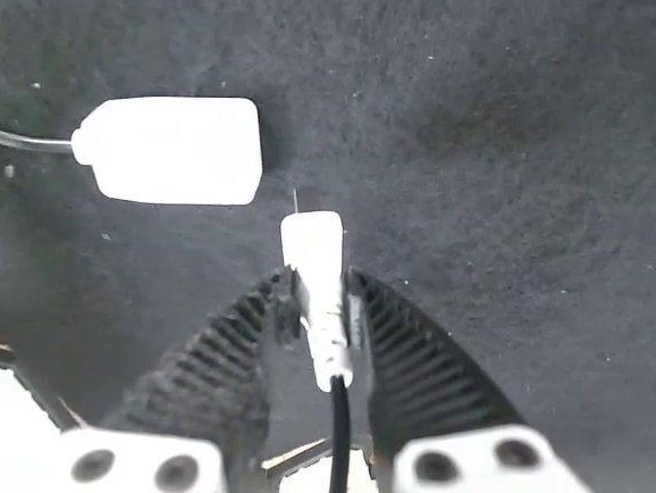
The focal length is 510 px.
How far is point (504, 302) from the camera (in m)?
0.20
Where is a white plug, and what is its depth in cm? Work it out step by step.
Location: (154, 149)
Endpoints: (72, 148), (260, 152)
Apparent size = √((260 − 72)² + (152 − 148)²) = 188 px
Physical size ≈ 5.7 cm
Depth = focal length × physical size / apparent size = 510 × 5.7 / 188 = 15.5 cm
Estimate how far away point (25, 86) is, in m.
0.16
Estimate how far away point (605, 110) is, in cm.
15.8
